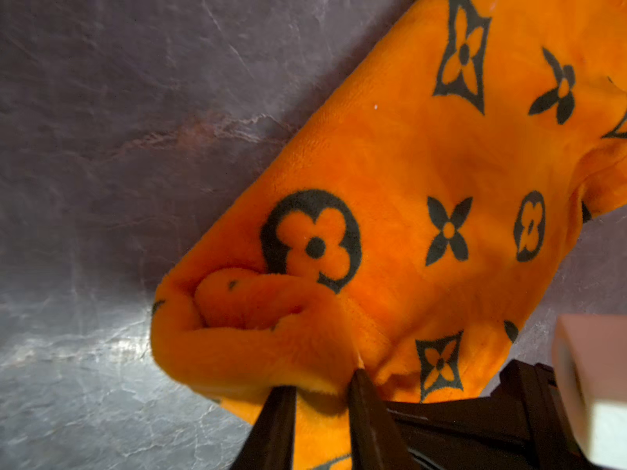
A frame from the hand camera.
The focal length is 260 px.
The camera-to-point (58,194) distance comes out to 9.6 centimetres.
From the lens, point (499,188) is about 17.9 centimetres away.
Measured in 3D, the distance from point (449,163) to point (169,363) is 16.5 centimetres.
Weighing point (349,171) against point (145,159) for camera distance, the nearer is point (145,159).
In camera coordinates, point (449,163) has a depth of 15.6 centimetres.
